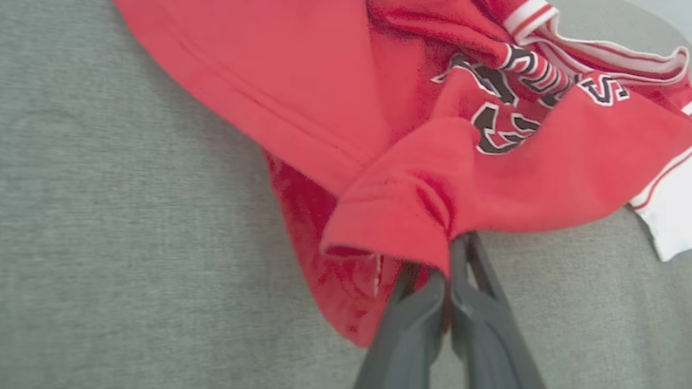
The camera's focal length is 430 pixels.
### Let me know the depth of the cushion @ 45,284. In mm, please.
159 mm.

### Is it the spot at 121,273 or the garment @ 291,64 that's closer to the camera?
It's the spot at 121,273.

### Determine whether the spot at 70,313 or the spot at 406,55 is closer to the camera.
Closer: the spot at 70,313

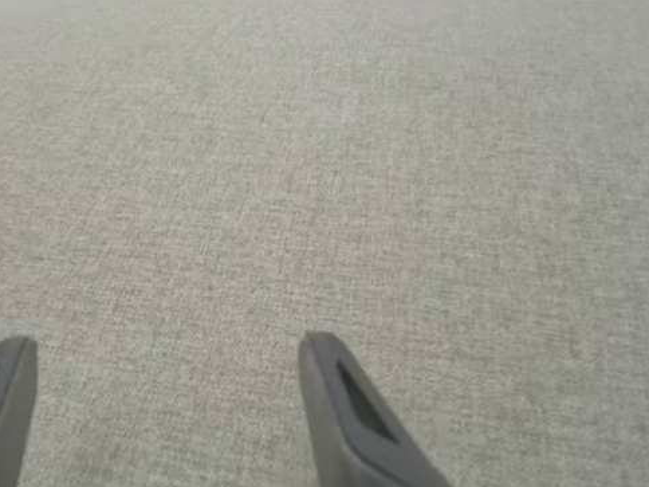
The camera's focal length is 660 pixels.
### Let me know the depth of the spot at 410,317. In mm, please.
152 mm.

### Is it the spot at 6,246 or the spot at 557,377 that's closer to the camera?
It's the spot at 557,377.

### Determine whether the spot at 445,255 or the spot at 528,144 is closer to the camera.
Closer: the spot at 445,255

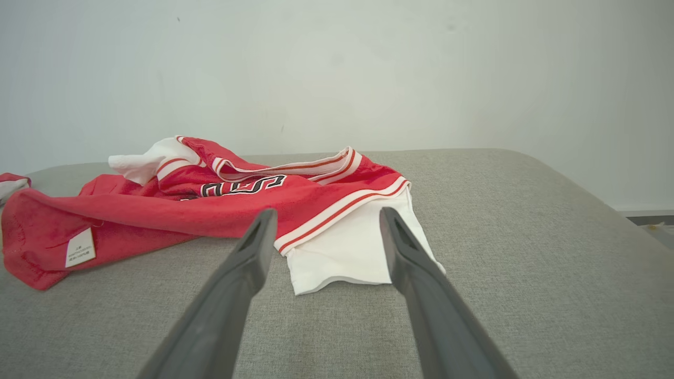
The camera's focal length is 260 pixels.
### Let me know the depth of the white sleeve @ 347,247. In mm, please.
244 mm.

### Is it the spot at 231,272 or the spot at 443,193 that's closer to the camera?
It's the spot at 231,272.

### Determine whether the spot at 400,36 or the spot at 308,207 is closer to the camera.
Closer: the spot at 308,207

